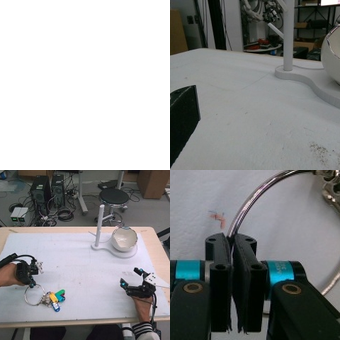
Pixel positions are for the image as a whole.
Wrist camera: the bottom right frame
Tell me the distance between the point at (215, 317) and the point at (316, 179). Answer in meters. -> 0.103
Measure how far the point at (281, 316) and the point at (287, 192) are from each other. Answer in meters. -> 0.090
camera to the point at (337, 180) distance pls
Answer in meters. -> 0.130
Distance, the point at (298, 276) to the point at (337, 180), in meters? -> 0.071
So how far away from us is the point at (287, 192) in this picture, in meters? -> 0.139
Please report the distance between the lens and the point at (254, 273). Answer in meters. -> 0.079
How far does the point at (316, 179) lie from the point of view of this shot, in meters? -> 0.141
